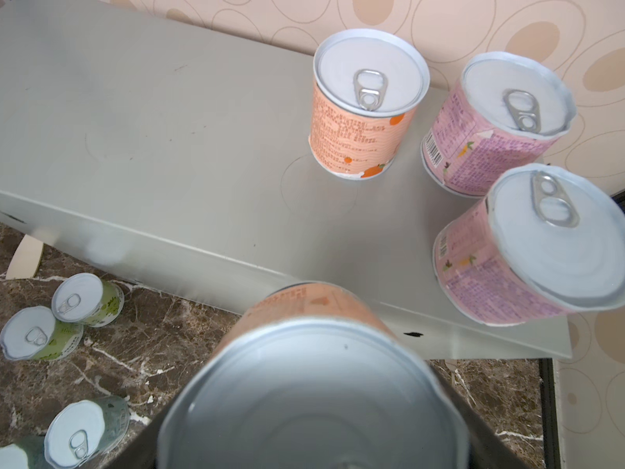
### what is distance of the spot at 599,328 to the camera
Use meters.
It's about 0.484m away.

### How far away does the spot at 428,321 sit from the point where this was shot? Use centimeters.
About 17.7cm from the camera.

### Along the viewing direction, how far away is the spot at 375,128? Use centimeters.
Estimated at 16.2cm.

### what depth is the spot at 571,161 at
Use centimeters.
Close to 46.8cm.

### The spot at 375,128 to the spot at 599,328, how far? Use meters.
The distance is about 0.633m.

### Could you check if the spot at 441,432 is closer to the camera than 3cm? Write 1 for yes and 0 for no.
0

